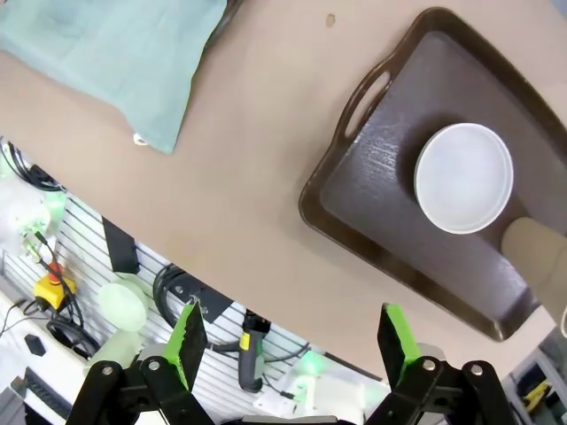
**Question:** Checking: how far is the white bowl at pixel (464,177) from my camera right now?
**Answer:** 316 mm

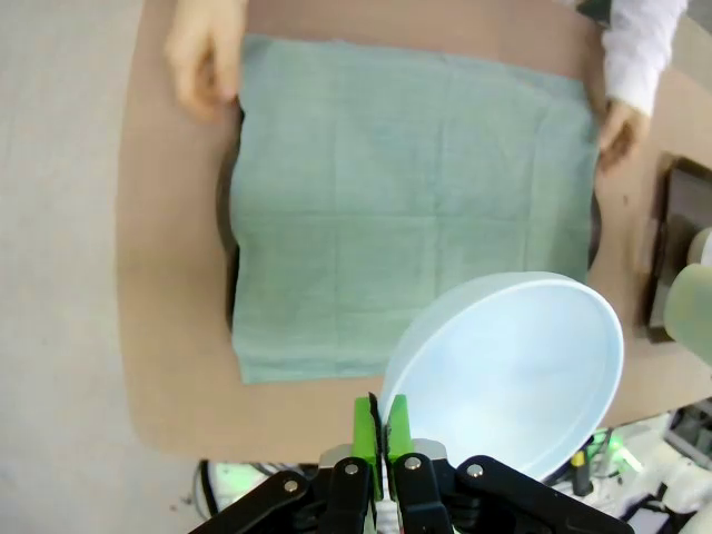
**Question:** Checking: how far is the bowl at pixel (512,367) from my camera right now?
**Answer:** 165 mm

